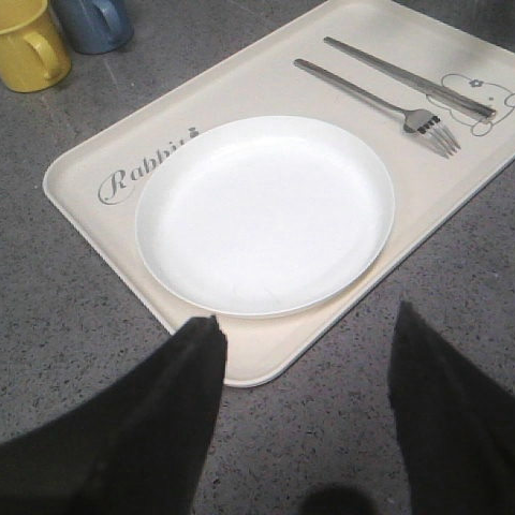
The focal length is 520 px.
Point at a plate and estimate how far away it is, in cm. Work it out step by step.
Location: (267, 214)
Opposite edges: (136, 222), (394, 210)
Size in the image = sqrt((394 - 136)^2 + (222 - 210)^2) = 258 px
Real size: about 18.1 cm
Depth = focal length * real size / size in the image = 520 * 18.1 / 258 = 36.5 cm
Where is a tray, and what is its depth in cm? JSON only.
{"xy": [93, 182], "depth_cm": 42.5}
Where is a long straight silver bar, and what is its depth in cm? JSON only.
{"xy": [446, 96], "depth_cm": 46.0}
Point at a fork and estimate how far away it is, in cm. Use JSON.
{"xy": [420, 120], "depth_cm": 43.5}
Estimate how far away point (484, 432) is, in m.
0.077
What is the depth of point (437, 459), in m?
0.092
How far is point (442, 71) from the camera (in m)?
0.483
